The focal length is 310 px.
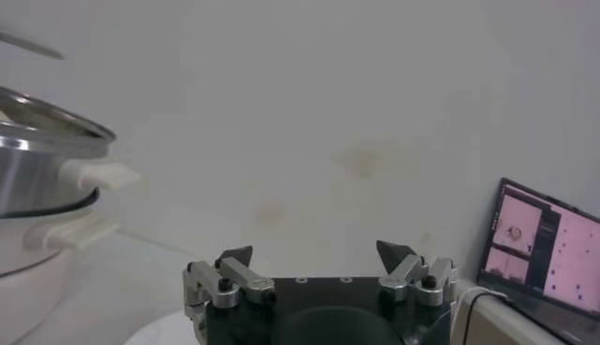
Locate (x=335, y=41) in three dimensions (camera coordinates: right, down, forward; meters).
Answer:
(0.068, -0.285, 0.643)

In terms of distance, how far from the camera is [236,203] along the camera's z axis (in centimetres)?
65.2

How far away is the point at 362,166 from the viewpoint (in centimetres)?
67.9

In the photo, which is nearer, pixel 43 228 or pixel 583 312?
pixel 43 228

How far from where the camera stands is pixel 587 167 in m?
0.751

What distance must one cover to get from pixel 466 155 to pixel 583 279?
423mm

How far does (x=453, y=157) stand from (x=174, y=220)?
0.628m

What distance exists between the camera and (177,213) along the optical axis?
0.638 metres

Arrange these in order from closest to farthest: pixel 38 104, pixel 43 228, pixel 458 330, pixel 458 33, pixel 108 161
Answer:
pixel 43 228 < pixel 108 161 < pixel 38 104 < pixel 458 330 < pixel 458 33

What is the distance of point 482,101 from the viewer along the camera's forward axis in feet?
2.285

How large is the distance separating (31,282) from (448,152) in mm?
734

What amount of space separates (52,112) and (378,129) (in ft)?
1.862

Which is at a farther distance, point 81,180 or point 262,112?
point 262,112

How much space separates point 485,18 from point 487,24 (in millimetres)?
15

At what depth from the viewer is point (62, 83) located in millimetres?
609

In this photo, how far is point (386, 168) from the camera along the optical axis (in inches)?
27.01

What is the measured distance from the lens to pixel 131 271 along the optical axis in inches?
19.90

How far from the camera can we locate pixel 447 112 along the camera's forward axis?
689mm

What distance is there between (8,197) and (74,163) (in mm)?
52

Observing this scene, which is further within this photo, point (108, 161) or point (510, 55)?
point (510, 55)

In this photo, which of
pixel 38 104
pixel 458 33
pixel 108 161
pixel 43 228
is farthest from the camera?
pixel 458 33

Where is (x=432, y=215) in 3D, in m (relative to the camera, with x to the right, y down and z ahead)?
(0.301, 0.085, 0.712)

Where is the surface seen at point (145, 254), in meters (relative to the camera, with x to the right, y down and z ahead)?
(-0.295, 0.143, 0.578)
